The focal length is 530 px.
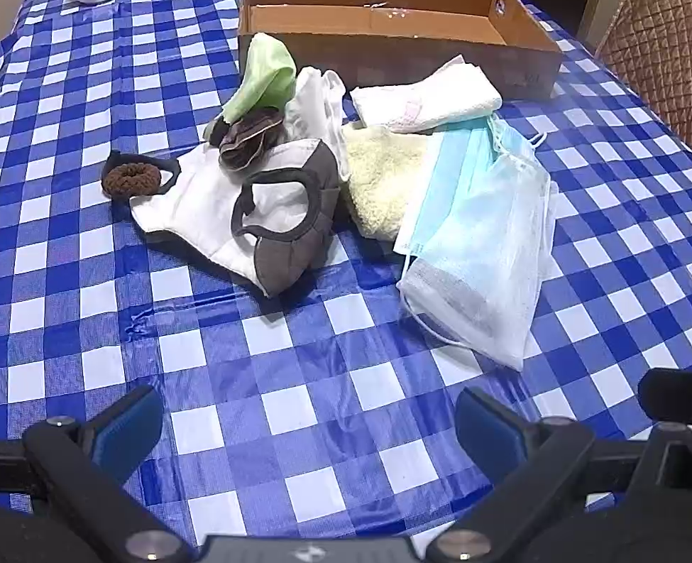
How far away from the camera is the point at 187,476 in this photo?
0.277 metres

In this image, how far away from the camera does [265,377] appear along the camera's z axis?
1.050 ft

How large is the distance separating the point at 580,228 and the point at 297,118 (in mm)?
255

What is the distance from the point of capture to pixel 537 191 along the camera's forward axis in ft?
1.206

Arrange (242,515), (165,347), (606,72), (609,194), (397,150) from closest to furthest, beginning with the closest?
(242,515) → (165,347) → (397,150) → (609,194) → (606,72)

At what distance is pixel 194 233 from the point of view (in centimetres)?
35.4

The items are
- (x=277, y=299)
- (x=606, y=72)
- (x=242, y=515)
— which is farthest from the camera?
(x=606, y=72)

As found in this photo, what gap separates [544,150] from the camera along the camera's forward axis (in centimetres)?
48.7

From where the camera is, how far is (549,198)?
37.7 centimetres

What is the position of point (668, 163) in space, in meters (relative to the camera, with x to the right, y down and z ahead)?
(0.365, -0.128, 0.506)

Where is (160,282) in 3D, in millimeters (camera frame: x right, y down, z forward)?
(-128, 1, 353)

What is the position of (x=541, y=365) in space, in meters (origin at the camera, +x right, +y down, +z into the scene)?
(0.133, 0.058, 0.341)

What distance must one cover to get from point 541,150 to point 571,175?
41 mm

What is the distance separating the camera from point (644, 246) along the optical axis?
42.1 centimetres

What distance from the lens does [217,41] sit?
0.560 metres

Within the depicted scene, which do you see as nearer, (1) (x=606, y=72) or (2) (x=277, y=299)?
(2) (x=277, y=299)

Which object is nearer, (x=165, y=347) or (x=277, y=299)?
(x=165, y=347)

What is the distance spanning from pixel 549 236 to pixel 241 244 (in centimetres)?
21.8

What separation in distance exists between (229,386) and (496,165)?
24.7 centimetres

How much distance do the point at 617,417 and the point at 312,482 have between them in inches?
8.22

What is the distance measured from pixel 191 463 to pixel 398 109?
0.298 meters

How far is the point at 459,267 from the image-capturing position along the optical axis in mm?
332

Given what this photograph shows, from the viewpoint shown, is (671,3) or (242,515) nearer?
(242,515)
